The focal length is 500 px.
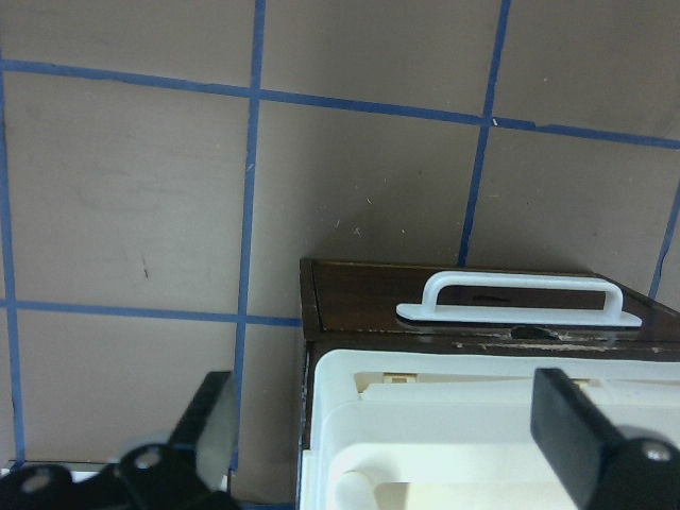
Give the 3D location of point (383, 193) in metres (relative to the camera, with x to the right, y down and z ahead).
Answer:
(0.037, -0.064, 0.528)

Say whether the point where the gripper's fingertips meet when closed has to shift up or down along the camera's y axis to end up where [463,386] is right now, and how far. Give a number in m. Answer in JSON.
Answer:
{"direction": "down", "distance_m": 0.045}

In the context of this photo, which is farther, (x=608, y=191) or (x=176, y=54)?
(x=608, y=191)

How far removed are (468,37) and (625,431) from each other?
385 millimetres

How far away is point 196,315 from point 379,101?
299 millimetres

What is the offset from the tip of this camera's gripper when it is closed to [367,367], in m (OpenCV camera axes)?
(0.001, 0.036, 0.166)

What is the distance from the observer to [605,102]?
529 millimetres

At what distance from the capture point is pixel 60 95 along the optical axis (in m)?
0.472

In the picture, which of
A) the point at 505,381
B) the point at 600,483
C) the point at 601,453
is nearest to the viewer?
the point at 600,483

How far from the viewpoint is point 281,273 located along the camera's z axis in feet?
1.763

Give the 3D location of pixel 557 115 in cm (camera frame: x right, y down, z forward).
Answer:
(22.2, -14.7, 52.7)

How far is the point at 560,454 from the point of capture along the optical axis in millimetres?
123

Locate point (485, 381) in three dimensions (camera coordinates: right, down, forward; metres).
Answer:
(0.089, 0.083, 0.322)

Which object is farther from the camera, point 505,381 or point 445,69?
point 445,69

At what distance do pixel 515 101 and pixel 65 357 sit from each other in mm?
553

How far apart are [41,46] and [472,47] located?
41.3cm

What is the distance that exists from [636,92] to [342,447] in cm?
49.7

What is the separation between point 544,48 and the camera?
20.00 inches

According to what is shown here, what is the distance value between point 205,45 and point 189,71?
0.029 meters

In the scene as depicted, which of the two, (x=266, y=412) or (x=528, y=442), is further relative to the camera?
(x=266, y=412)

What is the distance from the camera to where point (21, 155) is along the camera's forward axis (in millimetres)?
482

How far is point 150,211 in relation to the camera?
1.667ft

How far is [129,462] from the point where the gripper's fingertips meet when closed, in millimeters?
83

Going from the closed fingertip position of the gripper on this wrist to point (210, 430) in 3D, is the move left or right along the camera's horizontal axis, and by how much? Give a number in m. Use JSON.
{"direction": "left", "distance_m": 0.045}

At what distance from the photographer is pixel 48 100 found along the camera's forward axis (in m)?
0.472

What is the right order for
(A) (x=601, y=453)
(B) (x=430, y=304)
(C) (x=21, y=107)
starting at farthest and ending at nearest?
(C) (x=21, y=107) → (B) (x=430, y=304) → (A) (x=601, y=453)

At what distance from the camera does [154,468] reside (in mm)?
95
